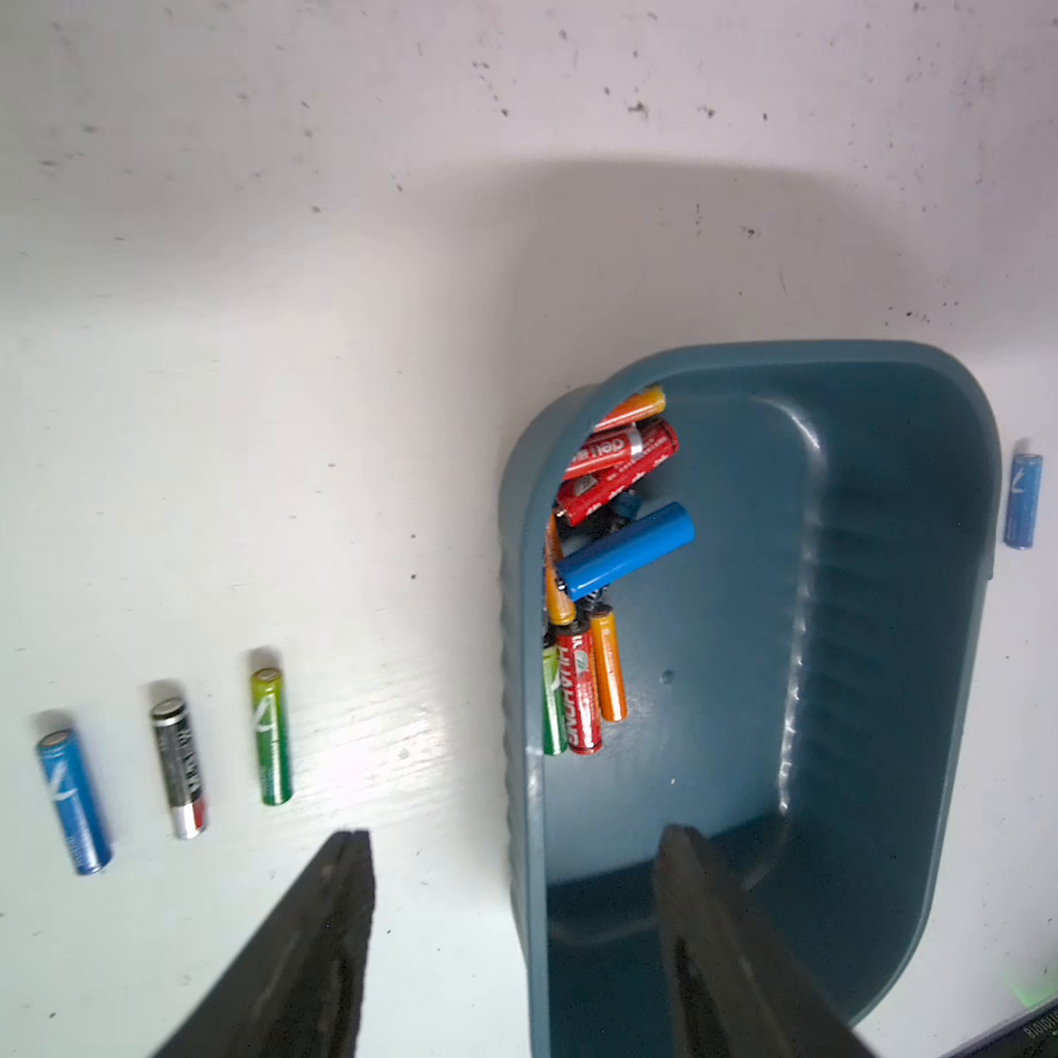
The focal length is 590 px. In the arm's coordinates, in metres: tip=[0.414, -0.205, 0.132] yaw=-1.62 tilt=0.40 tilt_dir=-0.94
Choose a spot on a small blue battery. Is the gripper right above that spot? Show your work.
Small blue battery: at (656, 534)
Going straight down, the gripper lands at: (415, 602)
Gap right in the picture ≈ 0.082 m
Gap up in the picture ≈ 0.020 m
Picture right, in the arm's axes = (cos(yaw), sin(yaw)) = (cos(-1.62), sin(-1.62)) = (-0.049, -0.999)
Picture up, in the arm's axes = (-sin(yaw), cos(yaw)) = (0.999, -0.049)
Move = gap right × picture right + gap up × picture up = 0.082 × (-0.049, -0.999) + 0.020 × (0.999, -0.049) = (0.016, -0.083) m
Goal = tip + move = (0.414, -0.205) + (0.016, -0.083) = (0.430, -0.288) m
Distance to move = √(0.016² + (-0.083)²) = 0.085 m
Lined up (within 0.02 m)? 0.085 ≥ 0.02, so no
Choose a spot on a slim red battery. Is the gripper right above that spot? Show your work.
Slim red battery: at (573, 633)
Going straight down, the gripper lands at: (415, 602)
Gap right in the picture ≈ 0.055 m
Gap up in the picture ≈ -0.013 m
Picture right, in the arm's axes = (cos(yaw), sin(yaw)) = (cos(-1.62), sin(-1.62)) = (-0.049, -0.999)
Picture up, in the arm's axes = (-sin(yaw), cos(yaw)) = (0.999, -0.049)
Move = gap right × picture right + gap up × picture up = 0.055 × (-0.049, -0.999) + (-0.013) × (0.999, -0.049) = (-0.016, -0.054) m
Goal = tip + move = (0.414, -0.205) + (-0.016, -0.054) = (0.398, -0.259) m
Distance to move = √((-0.016)² + (-0.054)²) = 0.056 m
Lined up (within 0.02 m)? 0.056 ≥ 0.02, so no
